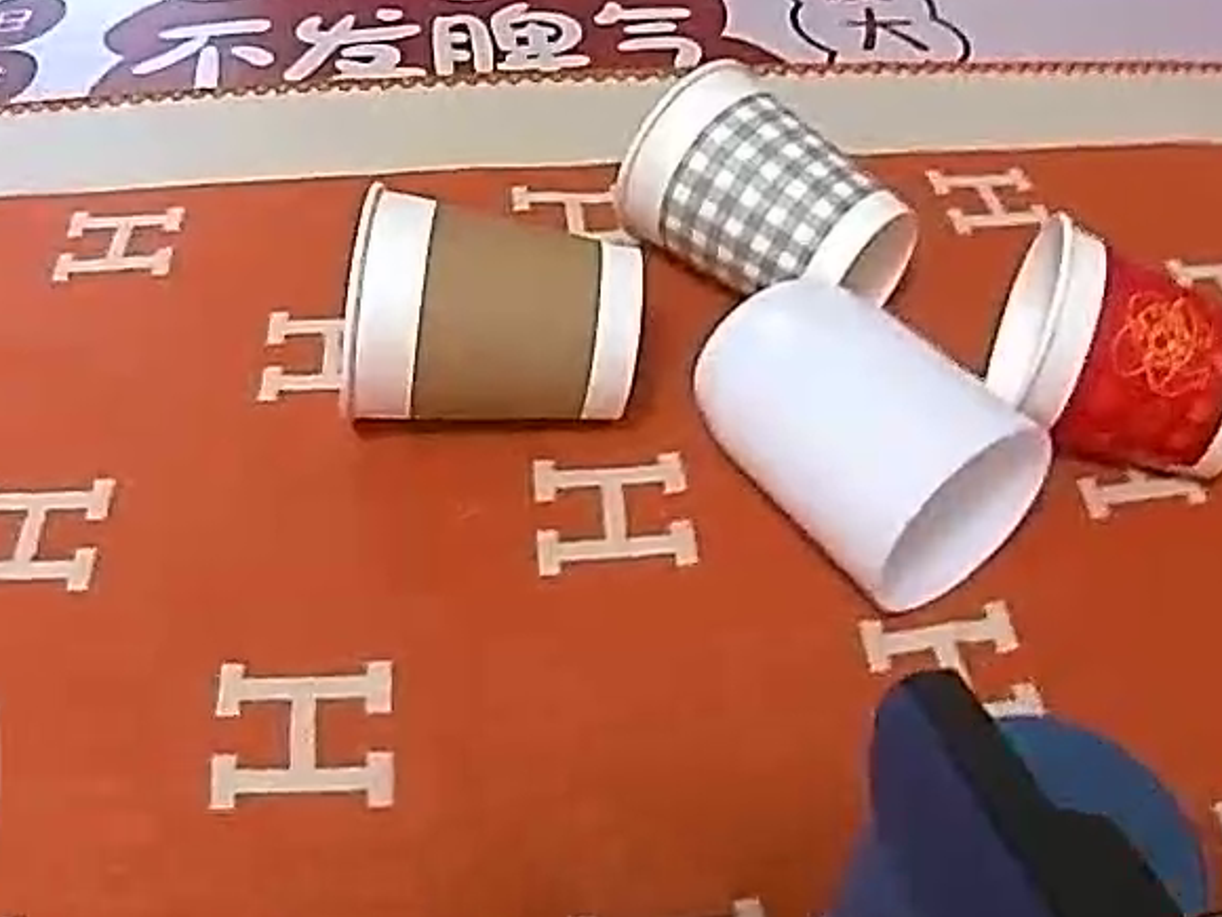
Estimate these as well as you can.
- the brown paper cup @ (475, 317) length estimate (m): 0.085
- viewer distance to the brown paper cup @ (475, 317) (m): 0.371
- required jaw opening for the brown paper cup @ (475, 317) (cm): 6.0
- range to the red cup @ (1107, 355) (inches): 13.6
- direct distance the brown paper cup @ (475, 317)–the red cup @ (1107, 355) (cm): 18.7
